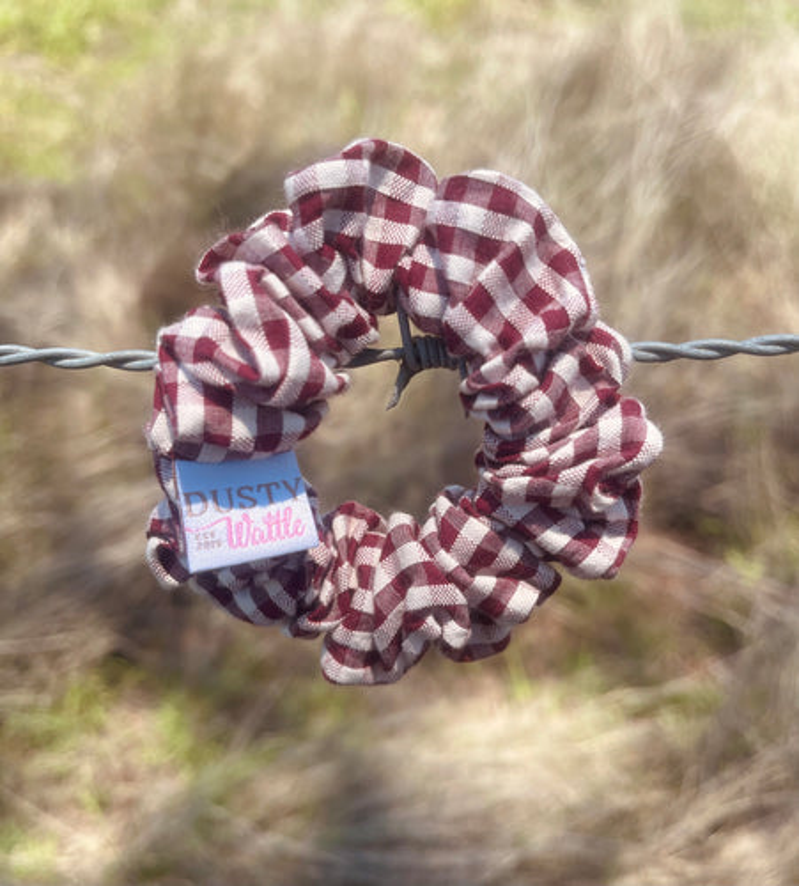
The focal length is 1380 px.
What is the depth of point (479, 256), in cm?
28.8
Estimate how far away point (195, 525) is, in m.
0.281
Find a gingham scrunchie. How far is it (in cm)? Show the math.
Pixel: (509, 385)
Opposite edges: (344, 151), (477, 656)
Span in pixels = sqrt((477 - 344)**2 + (656 - 151)**2) = 522 px
Actual span ~ 11.0 cm
Depth = focal length * actual span / span in pixels = 1380 * 11.0 / 522 = 29.1 cm
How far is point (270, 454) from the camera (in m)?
0.290
